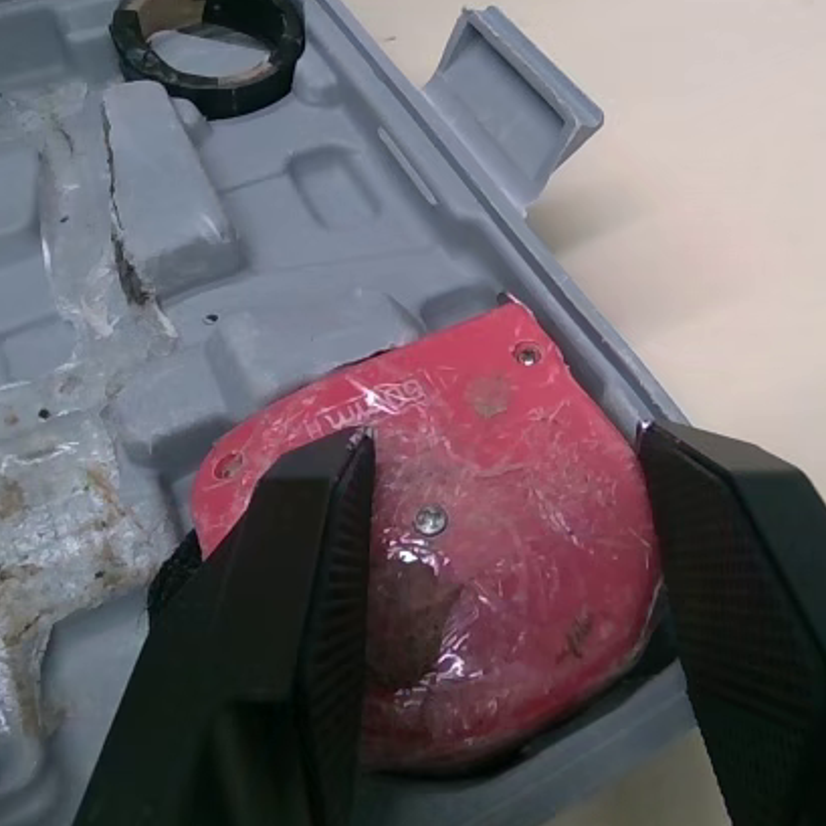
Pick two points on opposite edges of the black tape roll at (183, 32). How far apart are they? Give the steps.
True size ≈ 4.5 cm
Edges: (116, 11), (295, 68)
Apparent size = √((295 - 116)² + (68 - 11)²) = 188 px
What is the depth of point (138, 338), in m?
0.142
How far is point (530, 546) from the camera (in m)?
0.101
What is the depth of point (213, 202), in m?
0.150
